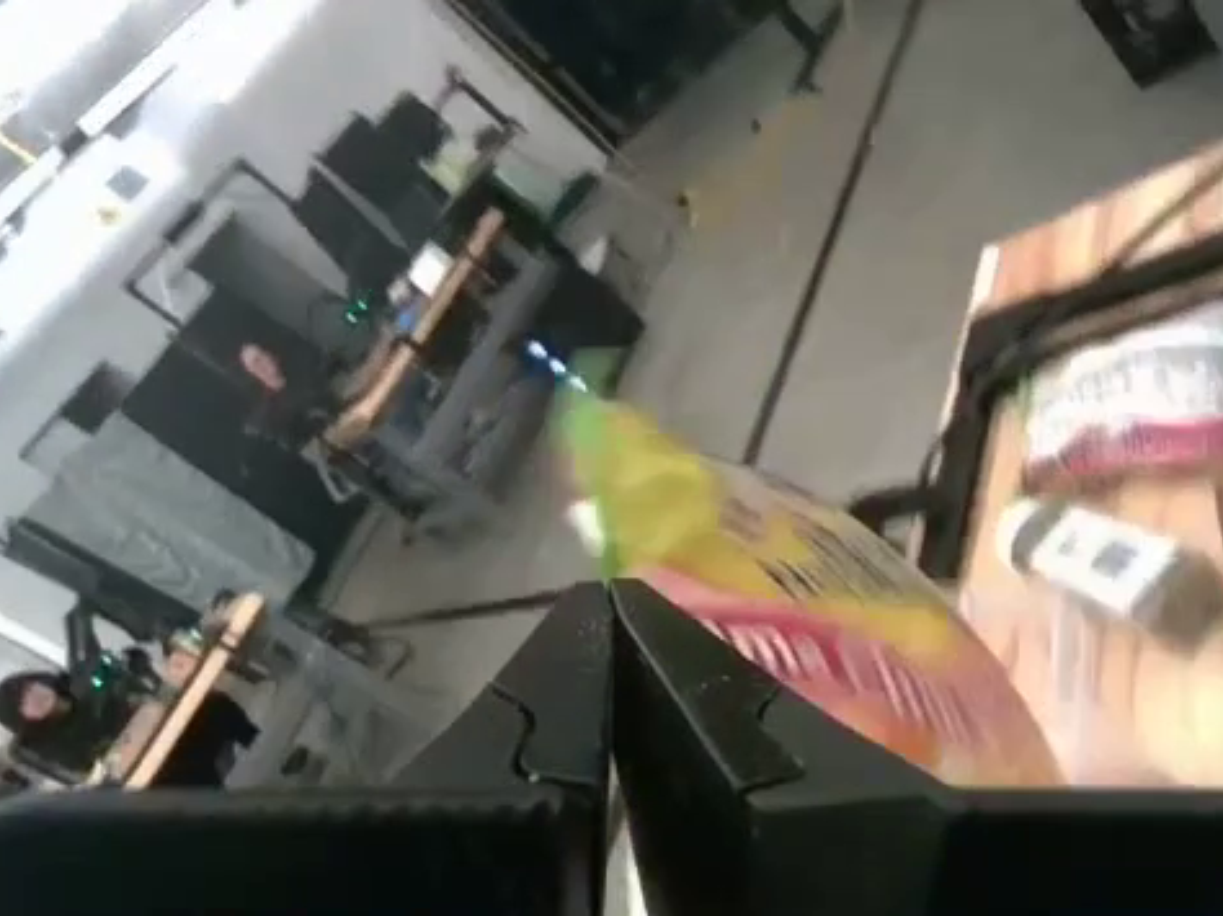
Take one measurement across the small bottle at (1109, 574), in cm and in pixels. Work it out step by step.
Physical size ≈ 5.0 cm
Edges: (1094, 613), (1129, 524)
Apparent size = √((1129 - 1094)² + (613 - 524)²) = 96 px
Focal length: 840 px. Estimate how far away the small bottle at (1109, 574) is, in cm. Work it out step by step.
Depth = focal length × physical size / apparent size = 840 × 5.0 / 96 = 43.8 cm
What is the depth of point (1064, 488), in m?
0.518
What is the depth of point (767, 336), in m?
2.813
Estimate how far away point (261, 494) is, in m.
3.842
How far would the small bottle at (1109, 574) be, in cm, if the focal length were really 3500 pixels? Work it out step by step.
Depth = focal length × physical size / apparent size = 3500 × 5.0 / 96 = 182.3 cm
